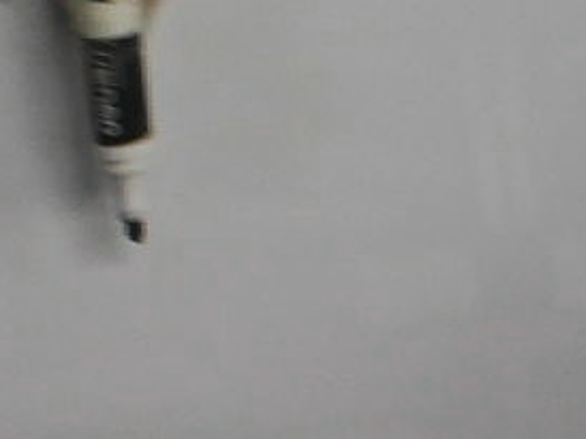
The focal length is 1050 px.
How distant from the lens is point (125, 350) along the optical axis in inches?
11.96

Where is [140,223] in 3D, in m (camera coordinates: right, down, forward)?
(-0.039, 0.001, 0.265)

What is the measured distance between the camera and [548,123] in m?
0.297

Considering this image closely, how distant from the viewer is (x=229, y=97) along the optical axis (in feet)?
0.910

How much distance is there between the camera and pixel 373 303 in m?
0.312

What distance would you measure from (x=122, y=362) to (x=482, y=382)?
110 mm

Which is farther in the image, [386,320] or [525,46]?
[386,320]

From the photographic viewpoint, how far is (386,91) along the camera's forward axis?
285 millimetres

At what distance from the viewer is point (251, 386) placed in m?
0.317

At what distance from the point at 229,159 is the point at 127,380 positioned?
7.3 centimetres

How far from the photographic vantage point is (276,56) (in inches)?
10.82

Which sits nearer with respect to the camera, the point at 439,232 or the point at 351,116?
the point at 351,116

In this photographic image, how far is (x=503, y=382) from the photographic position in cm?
33.3

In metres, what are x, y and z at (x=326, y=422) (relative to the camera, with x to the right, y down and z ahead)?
(0.010, 0.061, 0.328)

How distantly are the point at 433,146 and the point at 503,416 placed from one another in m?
0.096

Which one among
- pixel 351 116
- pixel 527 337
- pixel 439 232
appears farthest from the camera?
pixel 527 337
